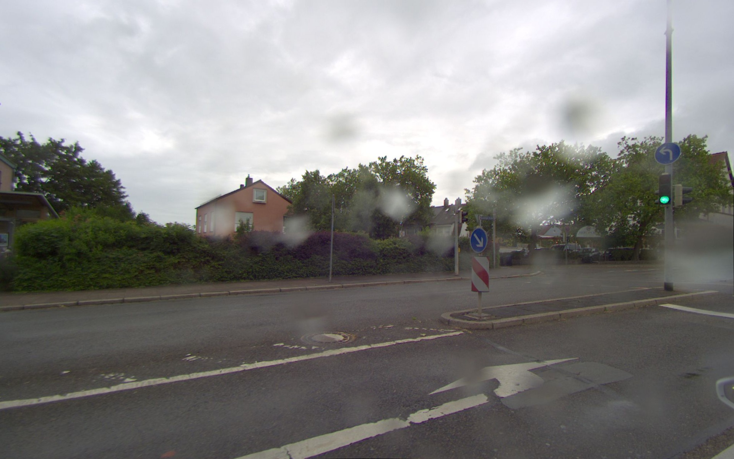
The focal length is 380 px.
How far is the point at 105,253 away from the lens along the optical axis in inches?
463

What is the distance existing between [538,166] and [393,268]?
28111 mm

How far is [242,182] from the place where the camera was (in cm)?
4220

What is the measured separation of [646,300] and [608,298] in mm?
1274

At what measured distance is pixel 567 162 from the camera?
36076 mm

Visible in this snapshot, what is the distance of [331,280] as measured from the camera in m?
13.2

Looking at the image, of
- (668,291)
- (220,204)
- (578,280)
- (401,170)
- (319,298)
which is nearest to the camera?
(668,291)

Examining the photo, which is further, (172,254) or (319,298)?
(319,298)

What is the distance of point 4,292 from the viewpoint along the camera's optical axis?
995 cm

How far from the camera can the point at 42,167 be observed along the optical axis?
46299mm

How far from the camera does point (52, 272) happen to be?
36.2 ft

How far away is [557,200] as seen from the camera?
3737 centimetres

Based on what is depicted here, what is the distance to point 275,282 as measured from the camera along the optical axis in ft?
41.4

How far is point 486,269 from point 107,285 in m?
11.1

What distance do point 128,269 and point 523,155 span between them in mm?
36642

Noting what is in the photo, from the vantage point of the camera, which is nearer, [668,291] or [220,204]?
[668,291]

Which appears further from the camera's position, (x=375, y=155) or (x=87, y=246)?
(x=375, y=155)

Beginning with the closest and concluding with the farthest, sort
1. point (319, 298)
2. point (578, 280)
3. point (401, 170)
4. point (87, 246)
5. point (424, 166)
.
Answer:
point (87, 246) < point (578, 280) < point (319, 298) < point (401, 170) < point (424, 166)

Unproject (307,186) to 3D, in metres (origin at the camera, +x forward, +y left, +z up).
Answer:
(38.99, 6.51, 4.57)

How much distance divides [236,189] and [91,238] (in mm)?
31040

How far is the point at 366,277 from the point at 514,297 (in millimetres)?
8249

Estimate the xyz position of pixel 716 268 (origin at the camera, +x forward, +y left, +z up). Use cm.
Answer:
(1616, -1488, -149)

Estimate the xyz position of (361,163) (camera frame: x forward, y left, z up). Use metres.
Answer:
(56.90, 1.24, 10.01)
